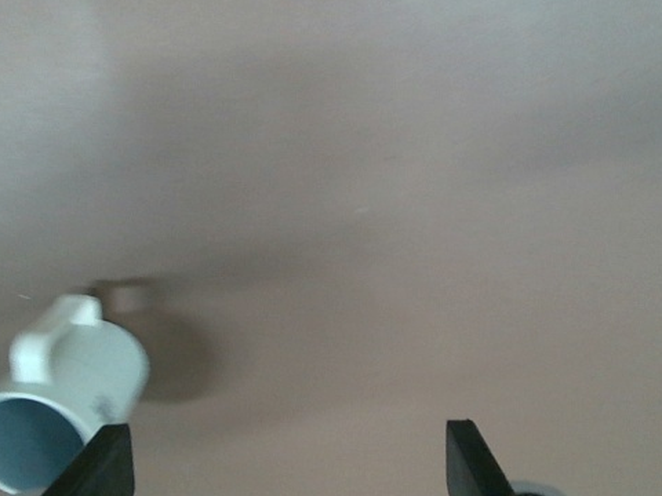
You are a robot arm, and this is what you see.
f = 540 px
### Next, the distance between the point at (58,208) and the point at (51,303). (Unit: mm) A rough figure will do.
79mm.

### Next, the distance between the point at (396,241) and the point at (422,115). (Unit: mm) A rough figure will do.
88mm.

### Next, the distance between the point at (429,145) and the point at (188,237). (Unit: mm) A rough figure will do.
178mm.

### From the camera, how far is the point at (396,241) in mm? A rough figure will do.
371mm.

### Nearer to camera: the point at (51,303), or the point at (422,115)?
The point at (422,115).

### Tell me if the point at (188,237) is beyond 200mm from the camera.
Yep.

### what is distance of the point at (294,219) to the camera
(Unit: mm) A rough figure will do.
368mm.

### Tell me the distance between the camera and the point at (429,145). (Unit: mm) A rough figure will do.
343mm.

